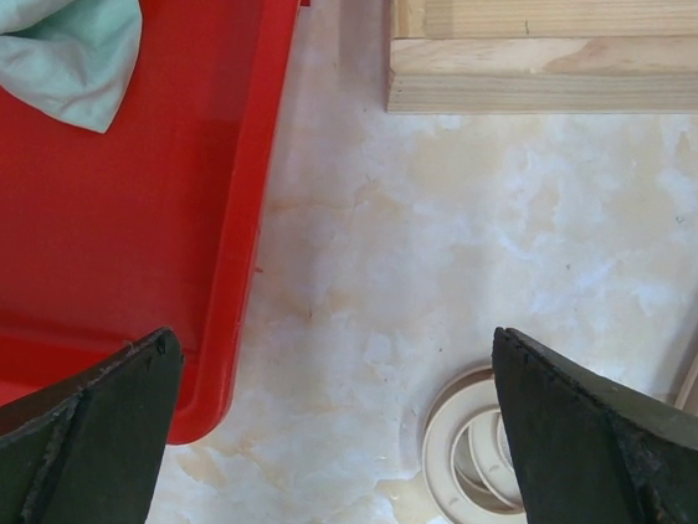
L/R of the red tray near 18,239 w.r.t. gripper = left
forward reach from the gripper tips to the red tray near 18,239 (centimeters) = 12
